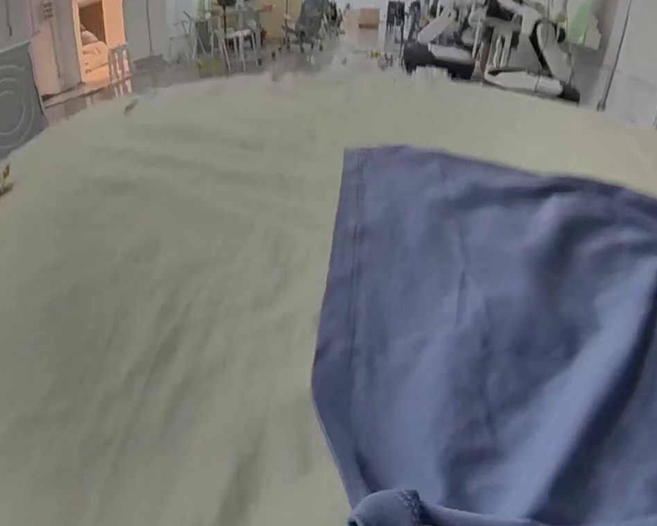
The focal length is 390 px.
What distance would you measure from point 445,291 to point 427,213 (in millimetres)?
98

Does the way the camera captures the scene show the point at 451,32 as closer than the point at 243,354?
No

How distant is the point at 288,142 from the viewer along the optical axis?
473mm

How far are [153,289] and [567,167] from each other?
0.506m

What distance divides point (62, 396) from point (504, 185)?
0.387 m

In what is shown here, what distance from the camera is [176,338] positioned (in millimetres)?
213

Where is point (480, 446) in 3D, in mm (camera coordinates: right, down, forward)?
(65, 78, 147)

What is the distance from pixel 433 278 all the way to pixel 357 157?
0.701ft

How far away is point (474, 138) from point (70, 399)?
1.760 feet

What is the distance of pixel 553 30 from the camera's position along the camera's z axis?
2.295 metres

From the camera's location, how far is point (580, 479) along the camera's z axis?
129mm

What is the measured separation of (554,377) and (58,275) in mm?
359

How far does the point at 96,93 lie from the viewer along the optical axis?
4.872m

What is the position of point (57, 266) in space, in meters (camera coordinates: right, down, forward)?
(-0.229, -0.010, 0.291)

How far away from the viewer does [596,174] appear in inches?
18.06

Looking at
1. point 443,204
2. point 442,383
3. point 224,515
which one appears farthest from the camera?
point 443,204

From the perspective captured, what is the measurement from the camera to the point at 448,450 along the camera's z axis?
146 mm

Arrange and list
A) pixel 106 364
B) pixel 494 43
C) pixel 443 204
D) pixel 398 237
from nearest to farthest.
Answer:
pixel 106 364, pixel 398 237, pixel 443 204, pixel 494 43

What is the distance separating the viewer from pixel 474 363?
18.2 cm

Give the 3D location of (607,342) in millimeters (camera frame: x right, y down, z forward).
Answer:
(163, 40, 188)

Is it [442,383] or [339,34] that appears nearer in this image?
[442,383]

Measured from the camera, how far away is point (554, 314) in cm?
21.1

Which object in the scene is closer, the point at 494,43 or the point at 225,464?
the point at 225,464
